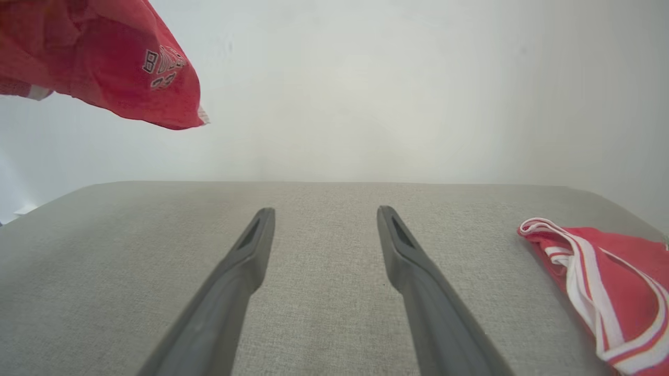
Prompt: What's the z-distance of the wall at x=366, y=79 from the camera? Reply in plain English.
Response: Close to 0.527 m.

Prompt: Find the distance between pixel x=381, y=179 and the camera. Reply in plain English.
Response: Roughly 0.624 m from the viewpoint.

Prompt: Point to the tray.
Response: I can't spot any tray.

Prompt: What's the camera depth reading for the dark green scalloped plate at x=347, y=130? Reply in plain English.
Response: I can't see the dark green scalloped plate here.

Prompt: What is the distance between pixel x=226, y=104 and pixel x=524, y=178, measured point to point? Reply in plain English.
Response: Roughly 0.707 m in a straight line.

